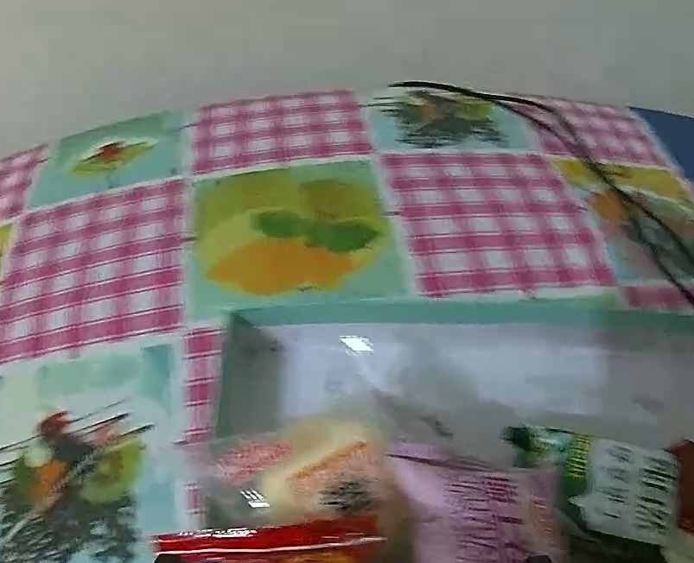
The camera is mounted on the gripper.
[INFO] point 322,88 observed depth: 16 inches
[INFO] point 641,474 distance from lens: 7 inches
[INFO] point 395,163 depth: 13 inches
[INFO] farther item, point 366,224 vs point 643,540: Point 366,224
